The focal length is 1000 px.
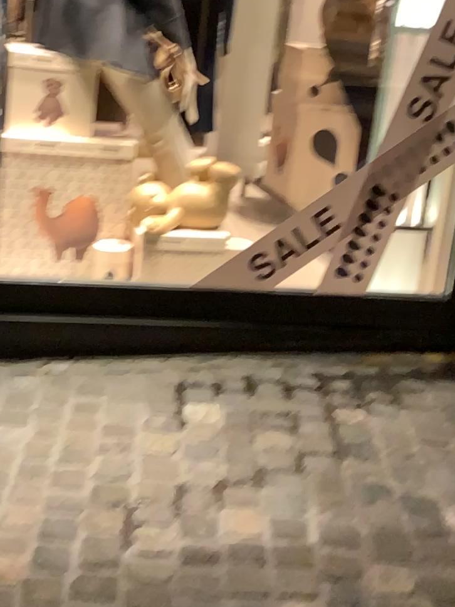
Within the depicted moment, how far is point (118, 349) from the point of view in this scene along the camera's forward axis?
3198 mm

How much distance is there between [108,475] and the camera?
102 inches

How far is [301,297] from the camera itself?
10.8ft

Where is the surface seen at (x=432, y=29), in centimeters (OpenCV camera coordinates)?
(65, -86, 311)

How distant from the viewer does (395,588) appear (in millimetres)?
2243

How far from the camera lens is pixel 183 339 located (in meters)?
3.26

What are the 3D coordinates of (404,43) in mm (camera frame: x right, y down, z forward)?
(560, -818, 3129)

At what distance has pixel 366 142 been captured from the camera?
10.5 feet

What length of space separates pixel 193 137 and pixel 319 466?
1.28 m

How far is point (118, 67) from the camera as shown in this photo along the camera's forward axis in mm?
3342

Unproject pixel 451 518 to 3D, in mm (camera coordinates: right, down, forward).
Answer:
(531, 506, 2521)

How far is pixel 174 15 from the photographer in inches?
131

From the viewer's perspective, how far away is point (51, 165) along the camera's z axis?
11.1ft
